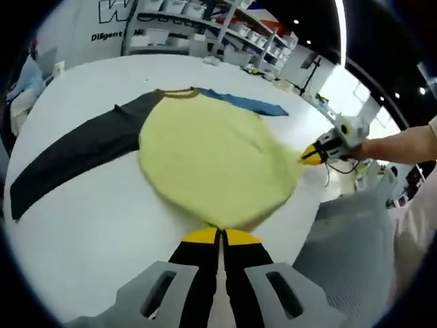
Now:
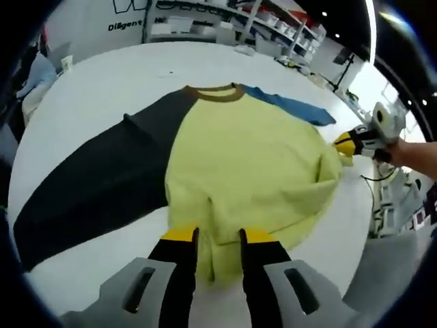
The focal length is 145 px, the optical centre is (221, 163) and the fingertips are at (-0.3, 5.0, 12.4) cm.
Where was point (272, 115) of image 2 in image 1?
[222, 108]
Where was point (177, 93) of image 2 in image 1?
[149, 93]
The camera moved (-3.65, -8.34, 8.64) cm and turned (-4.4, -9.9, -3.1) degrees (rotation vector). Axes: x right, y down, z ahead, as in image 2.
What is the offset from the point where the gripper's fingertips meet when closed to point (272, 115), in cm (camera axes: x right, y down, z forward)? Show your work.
Same point in image 1: (222, 108)
Lens distortion: too large to triangulate
Estimated depth ≈ 27.4 cm
Right of the camera ≈ 10.4 cm
Down from the camera ≈ -10.0 cm
From the fingertips = (right, down, depth) − fingertips = (10.4, -10.0, 27.4) − (-0.3, 5.0, 12.4) = (10.7, -15.0, 15.0) cm
Between the fingers? no
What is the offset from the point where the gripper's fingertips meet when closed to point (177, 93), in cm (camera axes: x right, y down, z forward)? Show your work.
Same point in image 1: (149, 93)
Lens distortion: too large to triangulate
Estimated depth ≈ 23.4 cm
Right of the camera ≈ -8.1 cm
Down from the camera ≈ -12.8 cm
From the fingertips = (right, down, depth) − fingertips = (-8.1, -12.8, 23.4) − (-0.3, 5.0, 12.4) = (-7.8, -17.8, 11.0) cm
Between the fingers? no
